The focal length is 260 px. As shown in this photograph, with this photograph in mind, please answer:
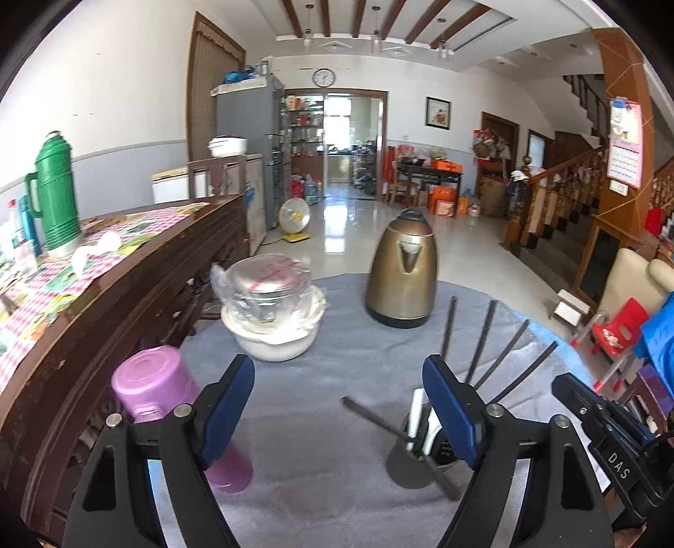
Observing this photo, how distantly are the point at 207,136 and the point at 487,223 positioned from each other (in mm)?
4243

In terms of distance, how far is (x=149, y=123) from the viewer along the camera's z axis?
1.240m

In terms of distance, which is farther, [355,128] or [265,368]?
[355,128]

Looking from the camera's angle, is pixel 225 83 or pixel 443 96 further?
pixel 443 96

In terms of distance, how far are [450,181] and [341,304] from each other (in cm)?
395.2

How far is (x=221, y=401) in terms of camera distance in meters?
0.080

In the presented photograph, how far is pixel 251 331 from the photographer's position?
391mm

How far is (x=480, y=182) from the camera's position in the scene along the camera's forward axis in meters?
4.023

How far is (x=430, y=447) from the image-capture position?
227 millimetres

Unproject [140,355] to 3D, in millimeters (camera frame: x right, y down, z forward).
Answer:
(-153, 52, 155)

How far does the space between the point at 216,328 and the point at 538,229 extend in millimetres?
3488

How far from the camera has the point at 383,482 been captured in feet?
0.857

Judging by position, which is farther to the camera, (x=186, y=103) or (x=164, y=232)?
(x=186, y=103)

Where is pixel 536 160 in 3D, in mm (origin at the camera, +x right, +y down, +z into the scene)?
(4094, -2610, 3595)

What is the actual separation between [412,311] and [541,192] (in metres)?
3.089

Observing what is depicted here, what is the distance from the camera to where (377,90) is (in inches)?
134.60

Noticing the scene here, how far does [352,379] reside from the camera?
42.0cm
